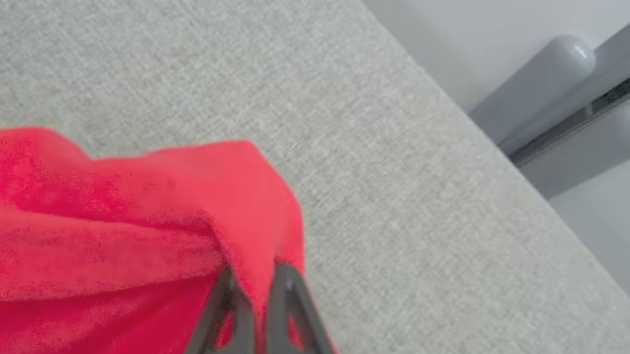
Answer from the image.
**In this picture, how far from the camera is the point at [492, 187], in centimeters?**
21.9 cm.

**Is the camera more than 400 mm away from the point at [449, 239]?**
No.

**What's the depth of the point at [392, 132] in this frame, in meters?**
0.210 m.

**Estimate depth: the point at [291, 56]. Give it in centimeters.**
20.6 cm.

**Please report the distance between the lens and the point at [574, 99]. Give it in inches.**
18.3 in.

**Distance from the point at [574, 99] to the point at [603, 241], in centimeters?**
14.3 cm.

